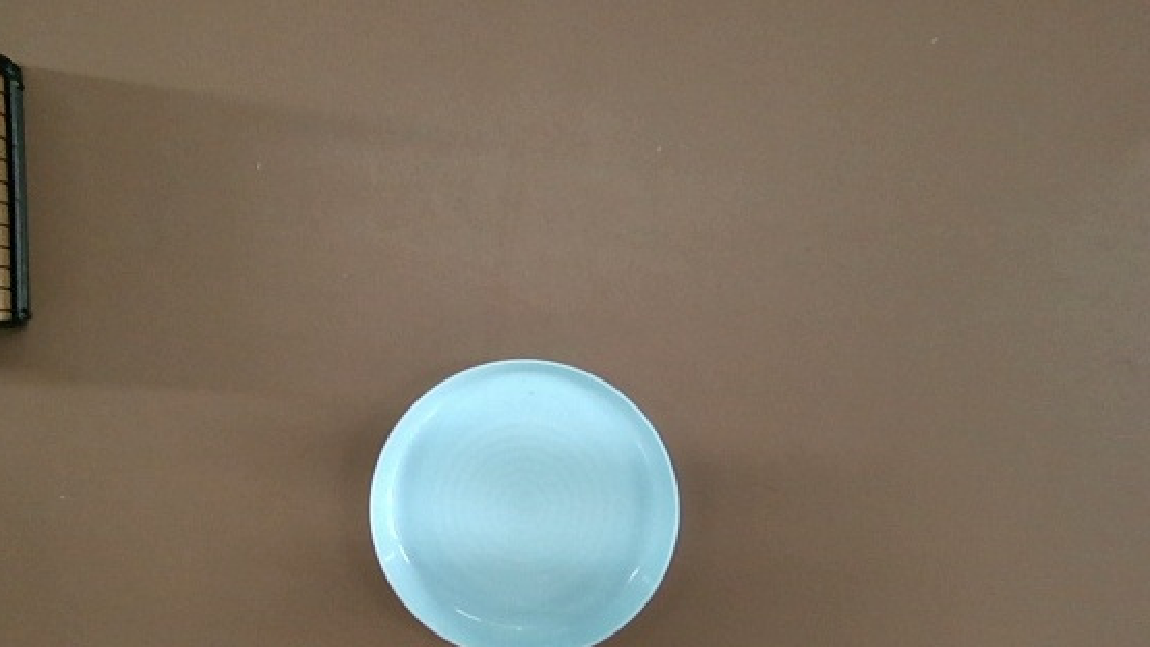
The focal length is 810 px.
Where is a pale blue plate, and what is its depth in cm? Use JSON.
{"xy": [525, 502], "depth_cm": 49.6}
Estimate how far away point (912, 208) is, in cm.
46.2
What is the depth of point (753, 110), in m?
0.459
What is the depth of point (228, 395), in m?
0.498
